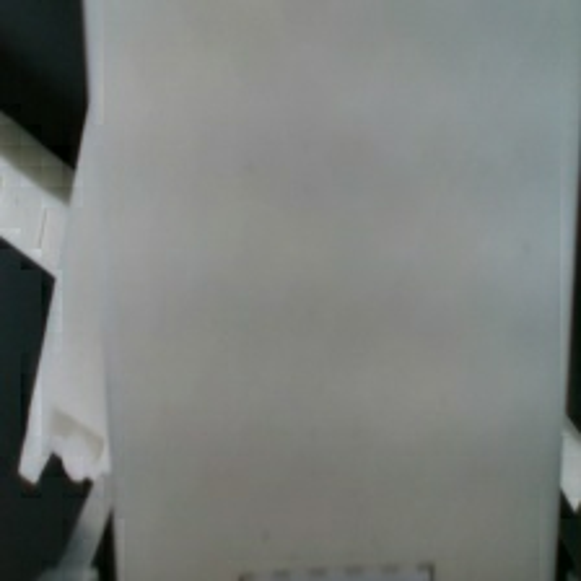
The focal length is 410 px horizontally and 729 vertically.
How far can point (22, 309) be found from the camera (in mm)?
221

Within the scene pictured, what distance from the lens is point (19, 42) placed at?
19.8cm

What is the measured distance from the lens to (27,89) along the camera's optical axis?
20.2cm

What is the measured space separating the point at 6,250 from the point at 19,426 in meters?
0.06

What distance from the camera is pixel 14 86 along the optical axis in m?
0.20

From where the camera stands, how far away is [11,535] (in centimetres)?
24.5

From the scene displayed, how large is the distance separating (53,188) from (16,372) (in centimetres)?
7.7

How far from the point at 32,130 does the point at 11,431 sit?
0.325ft

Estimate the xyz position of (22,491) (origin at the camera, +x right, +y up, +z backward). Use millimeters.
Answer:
(-160, -68, -240)

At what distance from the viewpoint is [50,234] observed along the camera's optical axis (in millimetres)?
188

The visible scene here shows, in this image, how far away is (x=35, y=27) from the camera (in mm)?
197

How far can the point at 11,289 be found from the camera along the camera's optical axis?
0.22 m

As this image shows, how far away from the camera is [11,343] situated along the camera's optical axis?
224 millimetres

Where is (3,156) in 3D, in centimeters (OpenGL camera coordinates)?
(-12.9, 3.2, -18.2)

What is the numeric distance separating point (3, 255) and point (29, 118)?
0.04 m

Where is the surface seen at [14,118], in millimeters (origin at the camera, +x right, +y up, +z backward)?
(-139, 47, -204)
